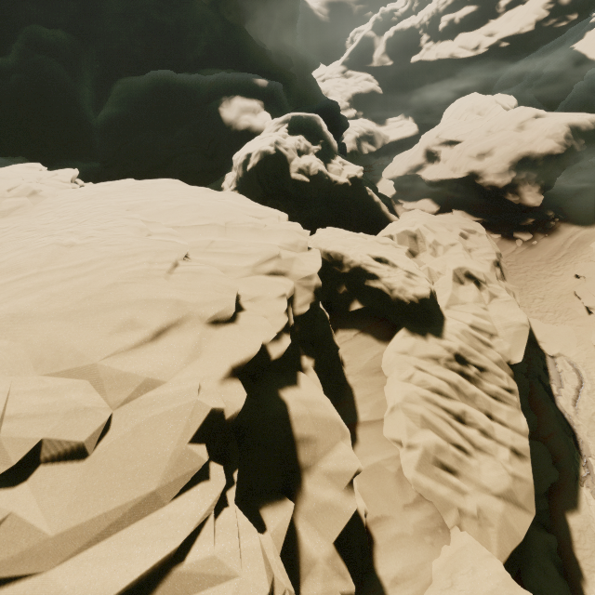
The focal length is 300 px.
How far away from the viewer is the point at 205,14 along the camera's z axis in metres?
29.2

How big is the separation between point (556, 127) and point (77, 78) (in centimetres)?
3914

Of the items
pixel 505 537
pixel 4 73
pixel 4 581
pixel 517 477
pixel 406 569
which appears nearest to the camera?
pixel 4 581

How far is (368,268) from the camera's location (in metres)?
12.5

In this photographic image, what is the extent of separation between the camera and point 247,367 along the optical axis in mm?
6441

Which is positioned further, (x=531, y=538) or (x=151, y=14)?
(x=151, y=14)

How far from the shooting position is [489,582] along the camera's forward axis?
6.73 m

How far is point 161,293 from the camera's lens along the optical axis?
658 cm

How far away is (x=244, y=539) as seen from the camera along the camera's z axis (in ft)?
13.9

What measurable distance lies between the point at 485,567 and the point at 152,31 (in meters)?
42.4

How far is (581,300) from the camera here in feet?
56.4

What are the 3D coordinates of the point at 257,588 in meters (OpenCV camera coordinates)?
(-0.52, 3.74, 3.83)

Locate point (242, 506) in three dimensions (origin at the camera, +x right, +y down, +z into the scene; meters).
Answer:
(-1.00, 3.76, 5.36)

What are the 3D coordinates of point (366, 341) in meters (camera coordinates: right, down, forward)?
(2.73, 1.74, 11.73)

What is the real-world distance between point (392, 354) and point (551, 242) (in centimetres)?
1970

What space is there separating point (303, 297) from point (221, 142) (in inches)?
755

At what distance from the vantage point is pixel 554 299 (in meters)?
18.2

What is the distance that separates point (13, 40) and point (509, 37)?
49.3 metres

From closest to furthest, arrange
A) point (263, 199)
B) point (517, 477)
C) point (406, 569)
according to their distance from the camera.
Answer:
point (406, 569), point (517, 477), point (263, 199)

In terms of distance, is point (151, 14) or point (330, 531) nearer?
point (330, 531)

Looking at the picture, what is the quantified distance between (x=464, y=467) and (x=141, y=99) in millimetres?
31636

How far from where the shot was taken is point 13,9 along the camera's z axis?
22.8 m

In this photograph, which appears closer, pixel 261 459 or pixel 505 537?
pixel 261 459
